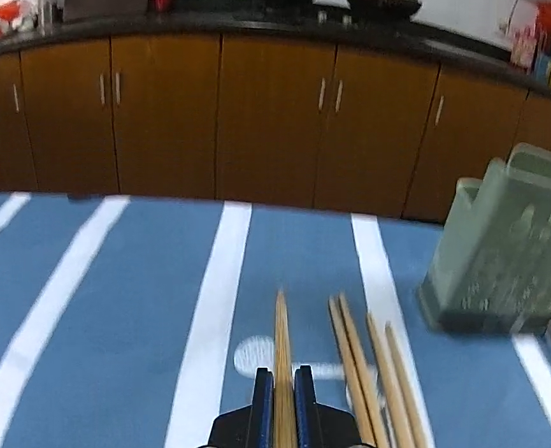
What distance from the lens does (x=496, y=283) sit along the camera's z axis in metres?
0.258

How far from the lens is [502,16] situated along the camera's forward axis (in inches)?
62.71

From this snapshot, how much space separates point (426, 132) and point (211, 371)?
54.13 inches

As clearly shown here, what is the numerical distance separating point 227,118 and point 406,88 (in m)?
0.641

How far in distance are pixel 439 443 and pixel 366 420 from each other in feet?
0.168

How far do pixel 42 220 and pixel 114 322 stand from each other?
0.178 m

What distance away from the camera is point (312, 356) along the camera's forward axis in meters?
0.255

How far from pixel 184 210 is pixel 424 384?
278mm

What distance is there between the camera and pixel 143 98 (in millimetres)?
1278

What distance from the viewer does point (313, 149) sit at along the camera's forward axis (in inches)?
55.93

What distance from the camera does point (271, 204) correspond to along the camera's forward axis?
5.068 feet

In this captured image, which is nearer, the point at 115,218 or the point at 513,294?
the point at 513,294

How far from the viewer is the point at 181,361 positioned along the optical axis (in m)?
0.239

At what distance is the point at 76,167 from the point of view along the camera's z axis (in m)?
1.392

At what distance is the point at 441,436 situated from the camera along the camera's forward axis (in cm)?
20.4

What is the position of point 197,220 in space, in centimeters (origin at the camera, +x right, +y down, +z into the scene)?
(-7.6, -0.4, 38.0)

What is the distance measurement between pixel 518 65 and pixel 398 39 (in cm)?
90.1

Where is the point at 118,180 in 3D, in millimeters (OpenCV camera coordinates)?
(-604, -181, 1440)

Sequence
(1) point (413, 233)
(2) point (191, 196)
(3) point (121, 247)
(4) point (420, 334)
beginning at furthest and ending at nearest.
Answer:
(2) point (191, 196), (1) point (413, 233), (3) point (121, 247), (4) point (420, 334)

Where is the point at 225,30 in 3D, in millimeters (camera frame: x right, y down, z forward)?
(-164, -641, 1176)

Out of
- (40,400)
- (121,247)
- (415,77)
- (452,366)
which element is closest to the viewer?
(40,400)

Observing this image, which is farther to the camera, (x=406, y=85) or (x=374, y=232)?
(x=406, y=85)
